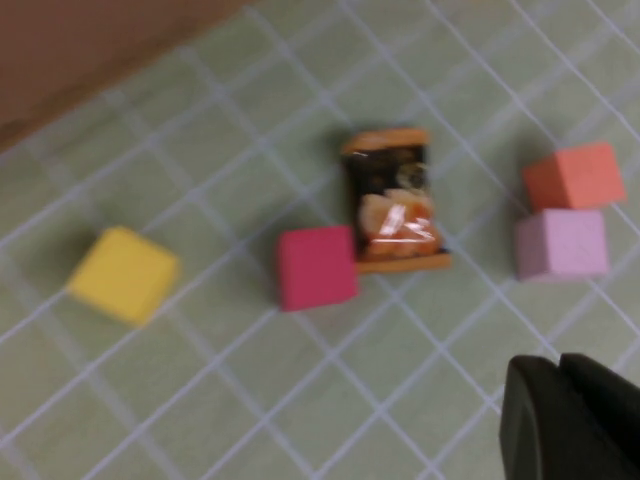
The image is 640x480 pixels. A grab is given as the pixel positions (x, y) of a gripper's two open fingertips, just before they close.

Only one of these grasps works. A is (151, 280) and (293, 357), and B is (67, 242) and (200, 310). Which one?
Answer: B

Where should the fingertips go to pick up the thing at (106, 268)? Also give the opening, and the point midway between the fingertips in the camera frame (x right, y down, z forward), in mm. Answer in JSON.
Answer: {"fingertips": [[79, 254], [179, 312]], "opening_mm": 60, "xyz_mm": [-98, 19, 319]}

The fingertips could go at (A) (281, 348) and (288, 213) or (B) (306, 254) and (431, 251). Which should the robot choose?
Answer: A

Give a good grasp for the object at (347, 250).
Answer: [[253, 283], [361, 271]]

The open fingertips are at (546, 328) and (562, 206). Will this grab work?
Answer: No

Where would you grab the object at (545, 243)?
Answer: [[501, 170], [623, 225]]

